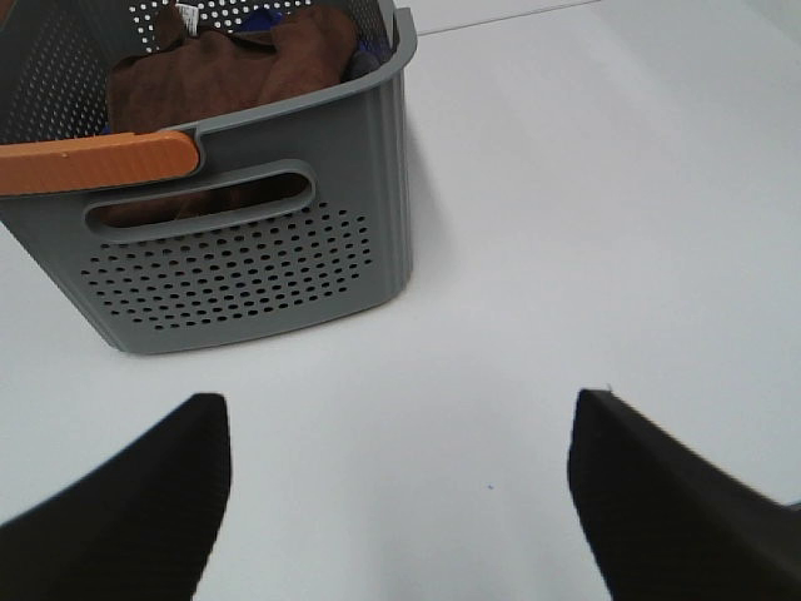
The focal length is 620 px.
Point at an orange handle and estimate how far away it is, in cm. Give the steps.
Location: (100, 160)
Edge pixels: (96, 137), (101, 187)
Size in the image = sqrt((101 - 96)^2 + (187 - 137)^2) = 50 px
Physical size: about 2.4 cm
Distance = focal length * physical size / size in the image = 620 * 2.4 / 50 = 29.8 cm
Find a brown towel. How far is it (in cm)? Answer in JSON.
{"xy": [230, 75], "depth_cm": 46.0}
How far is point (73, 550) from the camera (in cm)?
6.8
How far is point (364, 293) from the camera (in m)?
0.436
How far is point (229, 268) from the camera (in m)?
0.377
